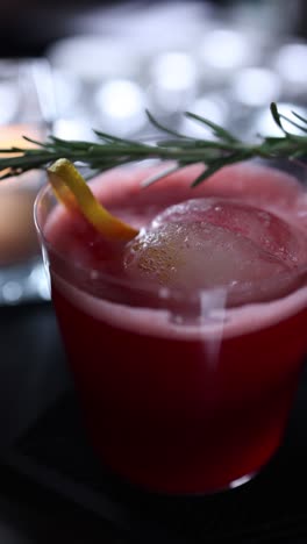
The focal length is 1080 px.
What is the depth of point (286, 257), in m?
0.328
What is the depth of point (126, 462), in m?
0.369
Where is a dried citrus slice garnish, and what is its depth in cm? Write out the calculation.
Position in the image: (85, 200)
Edges: (49, 166), (128, 240)
Span in the image = √((128 - 49)² + (240 - 166)²) = 108 px
True span ≈ 3.4 cm
Distance = focal length × true span / span in the image = 1080 × 3.4 / 108 = 34.0 cm
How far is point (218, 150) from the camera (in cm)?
35.0
